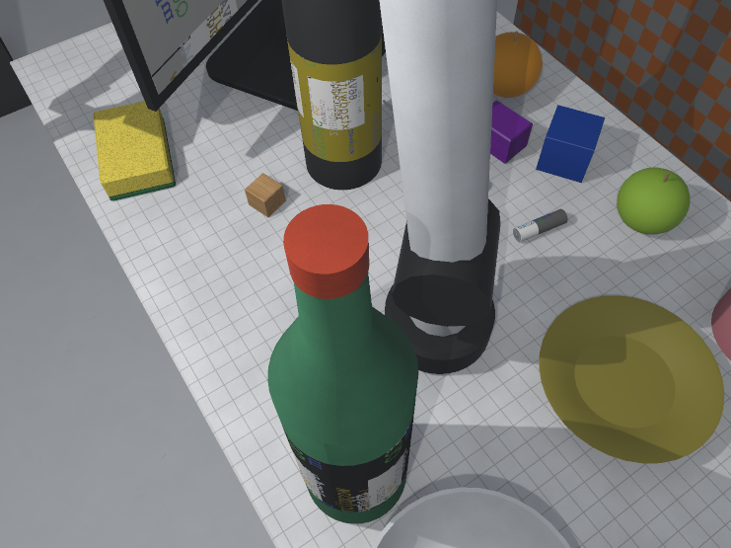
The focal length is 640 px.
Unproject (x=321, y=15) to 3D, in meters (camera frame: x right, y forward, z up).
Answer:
(-0.032, 0.465, 0.185)

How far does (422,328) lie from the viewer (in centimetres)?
50.1

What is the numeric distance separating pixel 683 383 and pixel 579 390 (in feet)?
0.27

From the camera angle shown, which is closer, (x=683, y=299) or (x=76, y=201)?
(x=683, y=299)

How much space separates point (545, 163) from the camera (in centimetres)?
62.2

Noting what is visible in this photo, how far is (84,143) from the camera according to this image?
666 millimetres

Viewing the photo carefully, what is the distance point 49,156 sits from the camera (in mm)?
1475

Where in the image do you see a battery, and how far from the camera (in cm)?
(540,225), 58.2 cm

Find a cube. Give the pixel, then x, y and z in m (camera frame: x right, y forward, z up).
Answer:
[265, 195], at (-0.091, 0.592, 0.072)

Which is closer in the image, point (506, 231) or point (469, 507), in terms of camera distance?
point (469, 507)

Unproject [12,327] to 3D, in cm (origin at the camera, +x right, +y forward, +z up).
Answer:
(-67.7, 124.2, -10.2)

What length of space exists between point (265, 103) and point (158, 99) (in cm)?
17.9

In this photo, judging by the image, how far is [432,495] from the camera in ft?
1.42

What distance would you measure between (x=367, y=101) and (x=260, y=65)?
0.716 feet

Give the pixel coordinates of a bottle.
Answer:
[342, 372]

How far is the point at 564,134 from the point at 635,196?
0.09 meters

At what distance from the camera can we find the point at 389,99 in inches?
27.20

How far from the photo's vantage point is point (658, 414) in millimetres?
495

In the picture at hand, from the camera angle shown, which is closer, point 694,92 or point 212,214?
point 212,214

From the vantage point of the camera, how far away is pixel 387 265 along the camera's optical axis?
57.9cm
